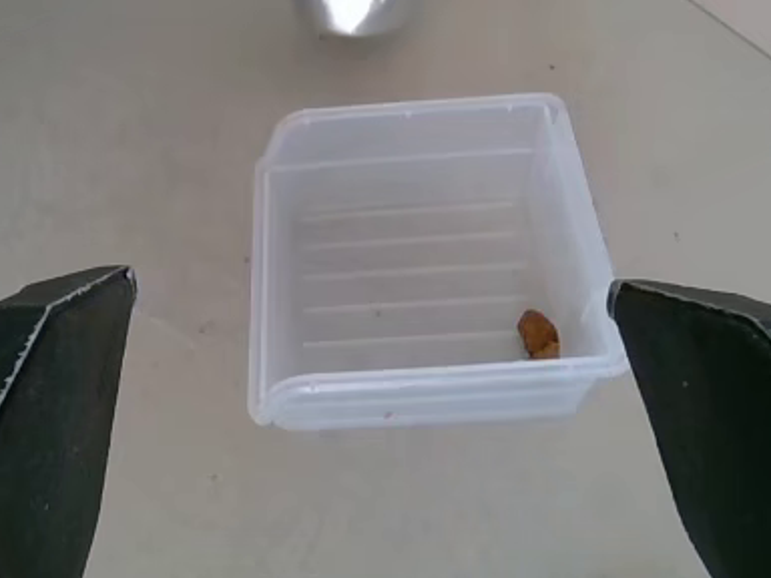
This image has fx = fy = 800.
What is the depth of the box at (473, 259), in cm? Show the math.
Physical size ≈ 11.3 cm
Endpoints: (251, 274), (607, 251)
Size in pixels = sqrt((607 - 251)^2 + (274 - 251)^2) = 357 px
Distance = focal length * physical size / size in pixels = 800 * 11.3 / 357 = 25.3 cm
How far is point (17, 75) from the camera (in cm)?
34.5
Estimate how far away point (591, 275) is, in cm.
24.7
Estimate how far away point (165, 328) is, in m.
0.270
